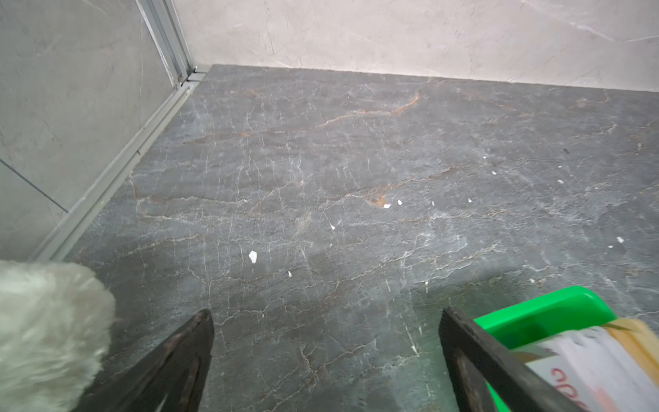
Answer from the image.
[request] Estimate the straight-line distance from the gripper tips to the small green tray @ (568, 309). Round it.
[reply] 16 centimeters
